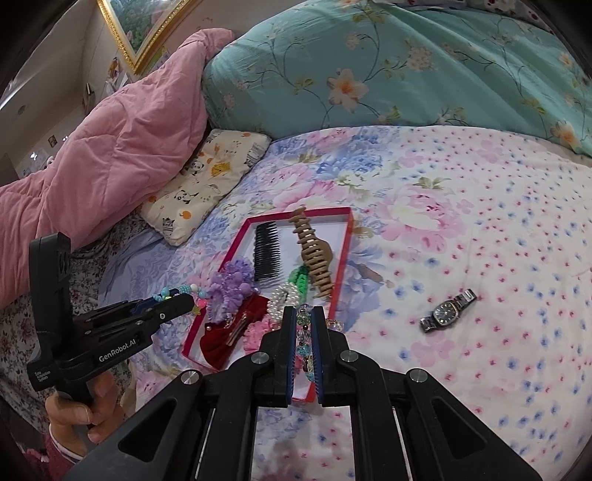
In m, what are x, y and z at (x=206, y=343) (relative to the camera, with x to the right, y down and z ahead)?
(-0.137, 0.130, 0.294)

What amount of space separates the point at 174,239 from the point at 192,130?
0.37 metres

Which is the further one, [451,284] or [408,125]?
[408,125]

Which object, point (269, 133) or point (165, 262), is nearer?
point (165, 262)

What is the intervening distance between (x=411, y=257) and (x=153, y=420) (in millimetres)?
310

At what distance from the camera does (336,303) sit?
0.28 metres

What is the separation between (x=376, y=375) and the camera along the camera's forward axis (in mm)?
64

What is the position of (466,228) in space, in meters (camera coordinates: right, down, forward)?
(0.247, -0.037, 0.274)

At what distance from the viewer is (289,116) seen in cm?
55.7

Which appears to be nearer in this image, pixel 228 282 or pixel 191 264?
pixel 228 282

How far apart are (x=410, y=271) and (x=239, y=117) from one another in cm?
69.0

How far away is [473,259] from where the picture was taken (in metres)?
0.24

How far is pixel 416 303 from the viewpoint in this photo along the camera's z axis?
0.808 ft

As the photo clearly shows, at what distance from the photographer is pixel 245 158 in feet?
2.07

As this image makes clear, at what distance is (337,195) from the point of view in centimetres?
41.4

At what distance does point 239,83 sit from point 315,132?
11.14 inches

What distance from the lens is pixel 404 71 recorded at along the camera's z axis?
326 mm
